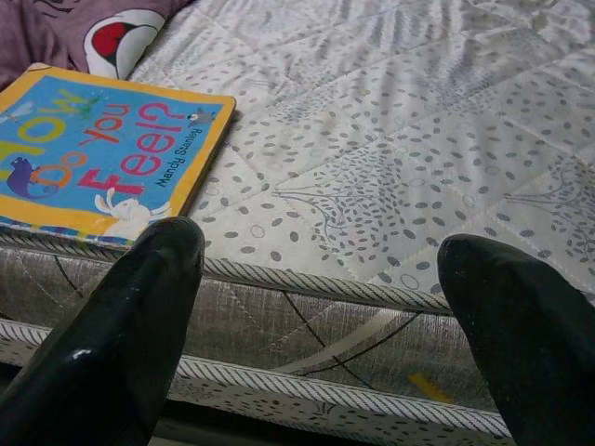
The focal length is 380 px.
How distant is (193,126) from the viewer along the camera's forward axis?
1.009 ft

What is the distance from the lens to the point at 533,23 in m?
0.445

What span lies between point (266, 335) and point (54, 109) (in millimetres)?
255

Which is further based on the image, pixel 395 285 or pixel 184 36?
pixel 184 36

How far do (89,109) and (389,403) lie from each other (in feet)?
1.044

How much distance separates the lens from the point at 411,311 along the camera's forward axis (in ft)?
0.689

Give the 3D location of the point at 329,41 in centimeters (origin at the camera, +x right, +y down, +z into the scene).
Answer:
(3.5, -20.3, 42.6)

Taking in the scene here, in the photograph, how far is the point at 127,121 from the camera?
307 mm

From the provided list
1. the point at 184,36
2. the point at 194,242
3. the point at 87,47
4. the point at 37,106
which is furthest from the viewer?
the point at 184,36

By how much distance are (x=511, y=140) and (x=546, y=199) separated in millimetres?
65

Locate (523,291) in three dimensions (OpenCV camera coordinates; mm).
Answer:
(40, 12, 67)

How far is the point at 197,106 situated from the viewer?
326 millimetres

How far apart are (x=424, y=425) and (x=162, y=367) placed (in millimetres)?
221

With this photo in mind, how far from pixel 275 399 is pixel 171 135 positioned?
0.698 feet

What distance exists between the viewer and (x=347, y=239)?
0.241 m

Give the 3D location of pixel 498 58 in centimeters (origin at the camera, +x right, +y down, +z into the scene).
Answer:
(20.8, -17.1, 39.3)

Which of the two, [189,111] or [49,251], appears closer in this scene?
[49,251]

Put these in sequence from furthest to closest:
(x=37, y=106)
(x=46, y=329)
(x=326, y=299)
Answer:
(x=37, y=106)
(x=46, y=329)
(x=326, y=299)

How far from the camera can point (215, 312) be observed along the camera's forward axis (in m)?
0.231

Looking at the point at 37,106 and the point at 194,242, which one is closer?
the point at 194,242

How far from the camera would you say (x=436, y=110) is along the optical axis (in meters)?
0.332

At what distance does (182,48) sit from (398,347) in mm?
382

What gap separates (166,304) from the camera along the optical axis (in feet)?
0.242
